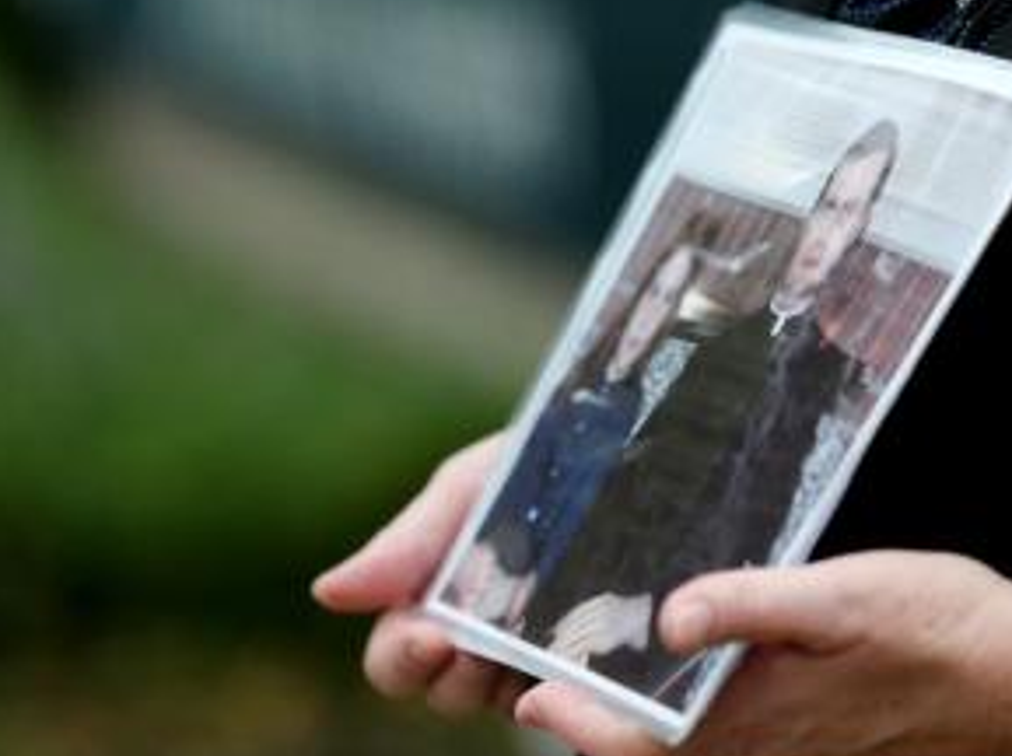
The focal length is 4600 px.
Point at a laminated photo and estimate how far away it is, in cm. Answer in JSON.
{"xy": [737, 344], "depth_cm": 99.1}
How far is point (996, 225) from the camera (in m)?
0.95
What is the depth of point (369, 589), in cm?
108.8
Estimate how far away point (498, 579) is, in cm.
103.2
